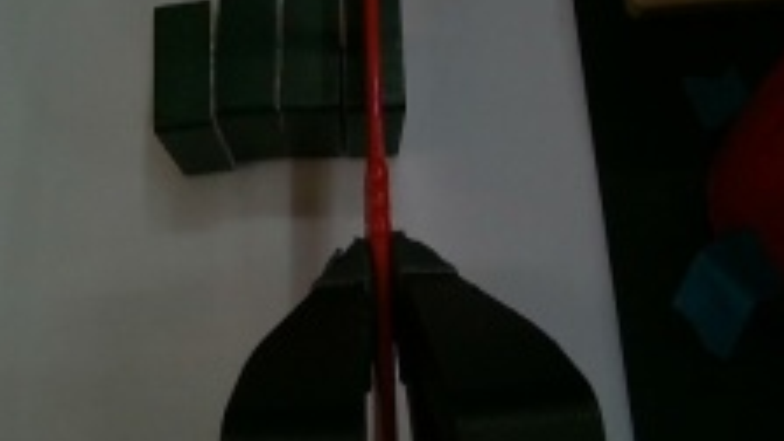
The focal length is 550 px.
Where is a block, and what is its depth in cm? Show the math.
Position in the image: (187, 124)
Edge pixels: (154, 94), (213, 85)
Span in the image = sqrt((213 - 154)**2 + (94 - 85)**2) = 60 px
Real span ~ 2.1 cm
Distance from the camera = focal length * real span / span in the image = 550 * 2.1 / 60 = 19.2 cm
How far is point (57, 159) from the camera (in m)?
0.223
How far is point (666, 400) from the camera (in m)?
0.202
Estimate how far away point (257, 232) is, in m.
0.216
